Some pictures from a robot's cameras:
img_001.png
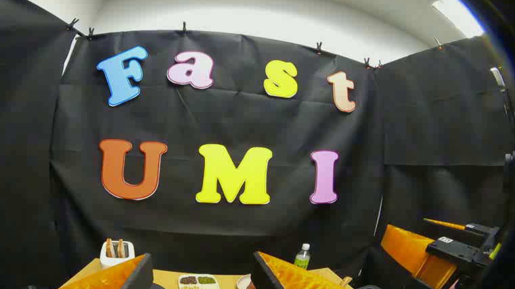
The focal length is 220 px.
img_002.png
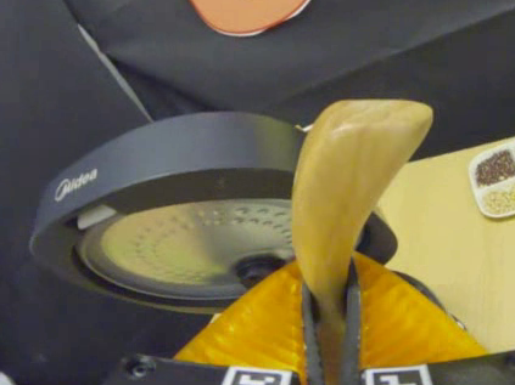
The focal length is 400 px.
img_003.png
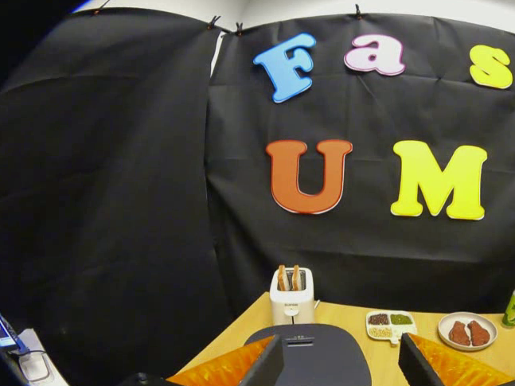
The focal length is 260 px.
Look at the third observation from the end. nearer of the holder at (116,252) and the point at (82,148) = The holder at (116,252).
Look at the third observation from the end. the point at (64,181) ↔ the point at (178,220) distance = 596 mm.
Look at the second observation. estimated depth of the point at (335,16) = 626 mm.
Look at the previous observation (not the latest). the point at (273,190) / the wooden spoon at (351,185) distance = 74 mm.
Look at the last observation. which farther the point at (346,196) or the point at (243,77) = The point at (243,77).
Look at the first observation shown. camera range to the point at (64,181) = 680 mm.
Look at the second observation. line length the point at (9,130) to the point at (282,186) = 848 mm.
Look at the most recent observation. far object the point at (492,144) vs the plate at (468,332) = The point at (492,144).
